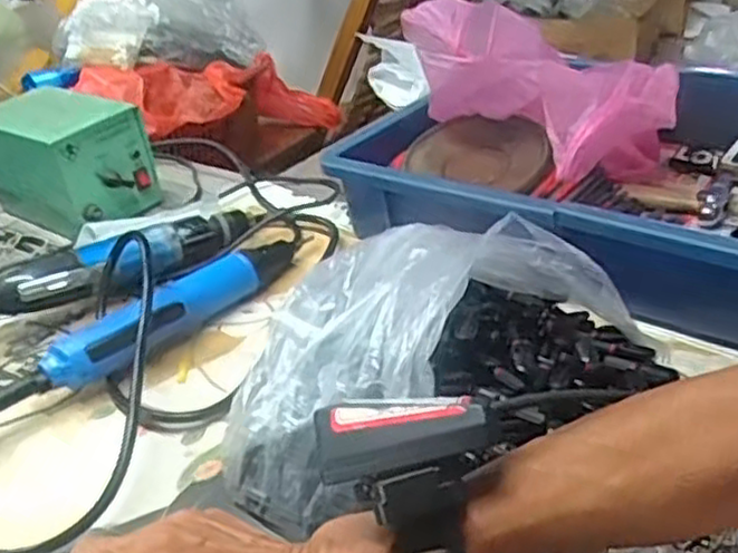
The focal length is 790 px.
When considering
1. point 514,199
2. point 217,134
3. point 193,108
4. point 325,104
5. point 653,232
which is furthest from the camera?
point 325,104

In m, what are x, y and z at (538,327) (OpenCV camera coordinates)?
(0.101, 0.030, 0.463)

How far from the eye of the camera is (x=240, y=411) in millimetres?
421

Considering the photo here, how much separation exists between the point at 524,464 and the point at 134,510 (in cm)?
23.8

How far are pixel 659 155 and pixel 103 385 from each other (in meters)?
0.507

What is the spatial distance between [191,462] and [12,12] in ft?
2.731

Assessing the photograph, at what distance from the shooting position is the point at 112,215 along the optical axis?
28.46 inches

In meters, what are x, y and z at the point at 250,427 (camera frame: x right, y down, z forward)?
(-0.063, 0.080, 0.418)

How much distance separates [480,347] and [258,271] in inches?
9.00

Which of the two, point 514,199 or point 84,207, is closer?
point 514,199

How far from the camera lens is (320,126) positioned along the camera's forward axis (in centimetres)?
117.9

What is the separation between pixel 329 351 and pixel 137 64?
0.690 m

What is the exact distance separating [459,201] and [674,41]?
61.7 centimetres

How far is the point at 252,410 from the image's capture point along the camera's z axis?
41.9 cm

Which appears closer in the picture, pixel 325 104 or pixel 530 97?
pixel 530 97

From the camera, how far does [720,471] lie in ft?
0.874

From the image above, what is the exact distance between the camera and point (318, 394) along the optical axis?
404 millimetres

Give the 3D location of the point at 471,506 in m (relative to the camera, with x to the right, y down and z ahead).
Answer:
(0.040, 0.089, 0.301)

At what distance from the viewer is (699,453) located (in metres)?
0.269

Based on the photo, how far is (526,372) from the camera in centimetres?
42.9

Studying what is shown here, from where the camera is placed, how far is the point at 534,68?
567 mm

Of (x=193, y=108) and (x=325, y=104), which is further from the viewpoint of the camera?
(x=325, y=104)

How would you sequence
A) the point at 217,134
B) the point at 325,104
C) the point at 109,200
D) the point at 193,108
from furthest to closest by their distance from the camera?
the point at 325,104, the point at 217,134, the point at 193,108, the point at 109,200
